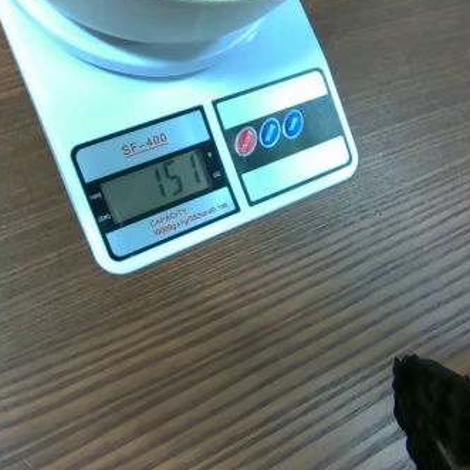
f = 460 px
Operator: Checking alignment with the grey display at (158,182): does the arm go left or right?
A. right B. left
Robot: B
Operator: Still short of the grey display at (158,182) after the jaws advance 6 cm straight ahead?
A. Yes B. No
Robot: A
